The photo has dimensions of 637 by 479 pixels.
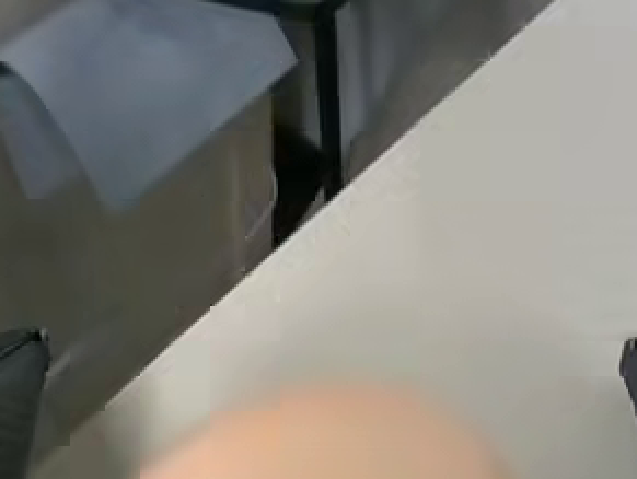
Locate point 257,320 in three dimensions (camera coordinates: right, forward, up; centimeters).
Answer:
(-0.8, 11.8, -1.1)

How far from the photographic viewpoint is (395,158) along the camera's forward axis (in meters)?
0.146

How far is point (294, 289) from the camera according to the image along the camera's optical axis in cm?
12.4

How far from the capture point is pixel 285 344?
0.116 meters

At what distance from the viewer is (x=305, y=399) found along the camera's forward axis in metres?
0.089

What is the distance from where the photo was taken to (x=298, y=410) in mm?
86

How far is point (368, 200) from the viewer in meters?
0.139

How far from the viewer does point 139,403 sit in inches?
4.41

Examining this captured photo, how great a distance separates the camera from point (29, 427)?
0.303 ft

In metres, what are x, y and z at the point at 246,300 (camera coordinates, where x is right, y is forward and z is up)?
(-0.010, 0.122, -0.009)

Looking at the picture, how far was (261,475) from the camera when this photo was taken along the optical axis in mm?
77
